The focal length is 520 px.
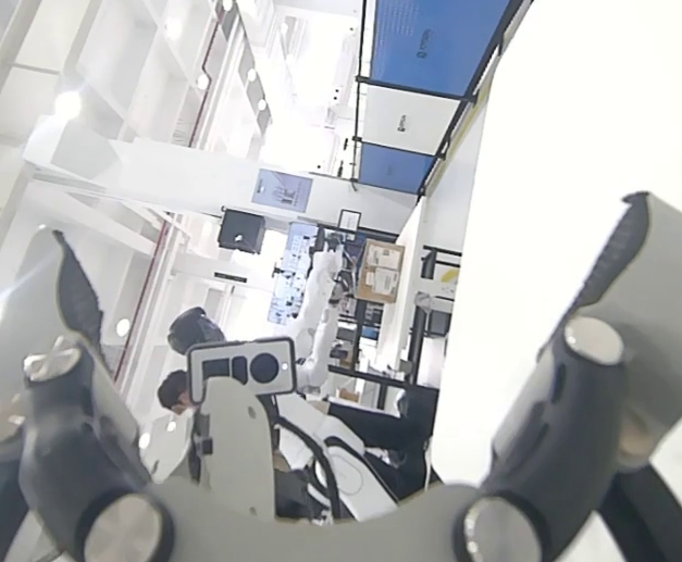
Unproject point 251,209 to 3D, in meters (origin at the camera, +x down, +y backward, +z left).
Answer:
(-0.855, -5.452, 0.962)

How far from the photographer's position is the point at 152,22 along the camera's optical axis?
641.5cm

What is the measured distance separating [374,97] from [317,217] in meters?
1.77

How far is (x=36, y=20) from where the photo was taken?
5.26 meters

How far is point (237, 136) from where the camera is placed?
26.070 feet

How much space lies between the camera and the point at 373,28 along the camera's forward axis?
10.243ft

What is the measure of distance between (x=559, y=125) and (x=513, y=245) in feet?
0.41

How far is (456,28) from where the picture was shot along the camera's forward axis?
300.0cm

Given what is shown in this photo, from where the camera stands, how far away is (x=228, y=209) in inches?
216.77

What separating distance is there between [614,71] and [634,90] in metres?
0.04

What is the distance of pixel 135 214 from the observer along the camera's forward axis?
25.081ft

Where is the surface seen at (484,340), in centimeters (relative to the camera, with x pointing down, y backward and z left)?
(5.7, -54.0, -15.6)

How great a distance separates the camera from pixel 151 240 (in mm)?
8110

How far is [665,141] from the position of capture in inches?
10.09

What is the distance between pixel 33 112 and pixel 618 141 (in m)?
6.35

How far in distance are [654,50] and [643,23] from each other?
1.20 inches

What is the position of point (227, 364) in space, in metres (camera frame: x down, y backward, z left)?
(0.050, -0.324, 0.070)
